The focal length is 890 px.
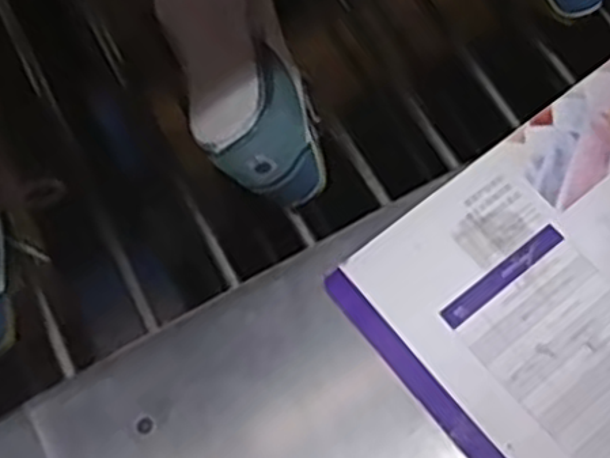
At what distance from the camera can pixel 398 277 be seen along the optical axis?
62.3 cm

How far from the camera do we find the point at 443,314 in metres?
0.60

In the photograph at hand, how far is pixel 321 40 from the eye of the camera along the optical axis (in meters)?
1.12

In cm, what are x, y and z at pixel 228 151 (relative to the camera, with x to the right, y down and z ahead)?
(-4.9, -5.4, 64.3)

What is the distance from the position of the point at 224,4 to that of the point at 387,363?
303mm

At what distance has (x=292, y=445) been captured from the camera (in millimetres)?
592

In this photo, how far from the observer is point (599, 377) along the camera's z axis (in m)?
0.56

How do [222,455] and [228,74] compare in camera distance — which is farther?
[228,74]

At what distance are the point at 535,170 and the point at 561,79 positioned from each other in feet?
0.43

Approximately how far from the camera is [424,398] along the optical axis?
22.98 inches

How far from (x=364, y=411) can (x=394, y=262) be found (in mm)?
104

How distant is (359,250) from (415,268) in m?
0.04

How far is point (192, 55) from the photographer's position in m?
0.70

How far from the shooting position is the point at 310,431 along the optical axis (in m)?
0.59

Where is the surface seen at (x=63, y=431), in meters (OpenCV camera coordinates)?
(-0.148, 0.128, 0.626)

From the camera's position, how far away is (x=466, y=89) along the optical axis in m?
0.74

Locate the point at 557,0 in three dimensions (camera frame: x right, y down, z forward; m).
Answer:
(0.199, -0.182, 0.678)

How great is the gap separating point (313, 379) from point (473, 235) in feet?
0.48

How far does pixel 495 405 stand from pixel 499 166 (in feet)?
0.59
